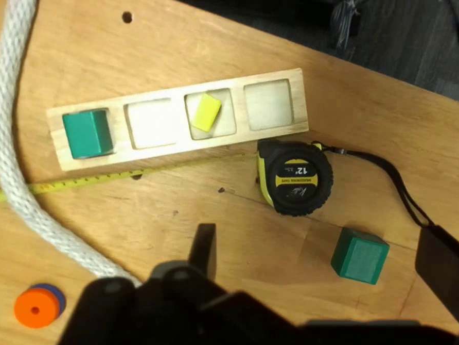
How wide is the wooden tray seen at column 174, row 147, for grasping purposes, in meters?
It's about 0.053 meters across.
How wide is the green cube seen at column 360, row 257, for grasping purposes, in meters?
It's about 0.043 meters across.
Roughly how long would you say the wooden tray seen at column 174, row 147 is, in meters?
It's 0.211 meters long.
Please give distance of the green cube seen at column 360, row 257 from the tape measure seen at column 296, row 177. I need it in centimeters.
Roughly 9.5 centimeters.
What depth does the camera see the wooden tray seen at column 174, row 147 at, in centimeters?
The wooden tray seen at column 174, row 147 sits about 31.8 centimeters away.
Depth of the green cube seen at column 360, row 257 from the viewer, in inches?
Estimated at 13.0 inches.
